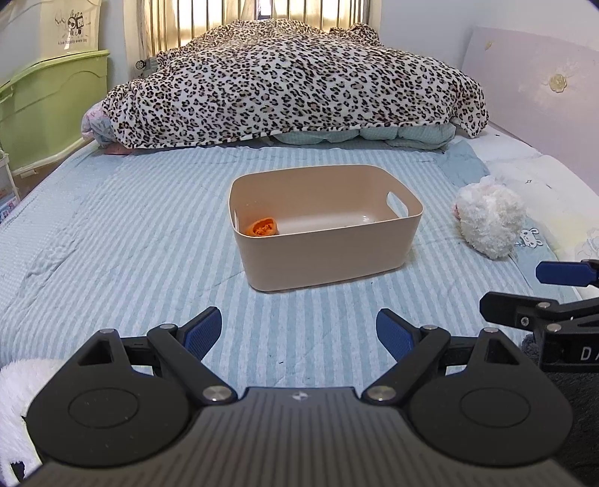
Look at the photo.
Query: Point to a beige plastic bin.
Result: column 330, row 262
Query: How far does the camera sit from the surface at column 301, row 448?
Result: About 4.3 cm.
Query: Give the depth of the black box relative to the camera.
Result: I can't tell, because I don't see any black box.
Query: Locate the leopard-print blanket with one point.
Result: column 292, row 82
